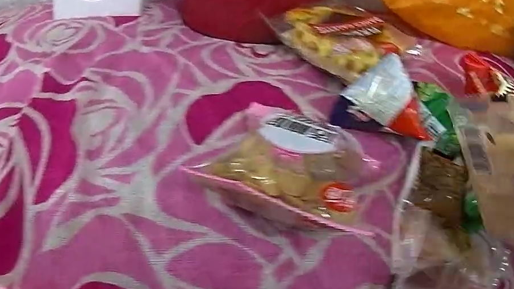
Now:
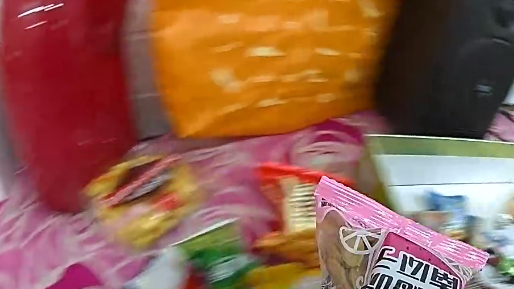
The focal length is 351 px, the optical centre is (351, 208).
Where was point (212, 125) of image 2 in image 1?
[418, 8]
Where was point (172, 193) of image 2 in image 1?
[388, 44]
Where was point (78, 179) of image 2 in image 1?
[268, 5]
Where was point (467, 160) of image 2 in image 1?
out of view
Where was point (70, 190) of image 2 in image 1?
[253, 14]
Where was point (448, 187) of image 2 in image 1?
out of view
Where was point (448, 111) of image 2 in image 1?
out of view
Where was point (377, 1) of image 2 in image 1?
out of view
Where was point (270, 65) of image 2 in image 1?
out of view
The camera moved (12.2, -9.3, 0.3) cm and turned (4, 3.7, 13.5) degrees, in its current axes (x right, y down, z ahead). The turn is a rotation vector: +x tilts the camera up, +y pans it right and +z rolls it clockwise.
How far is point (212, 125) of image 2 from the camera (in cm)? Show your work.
In image 1: (418, 8)
Lens distortion: too large to triangulate
Estimated depth ≈ 28.7 cm
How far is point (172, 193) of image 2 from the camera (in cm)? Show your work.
In image 1: (388, 44)
Lens distortion: too large to triangulate
Estimated depth ≈ 24.5 cm
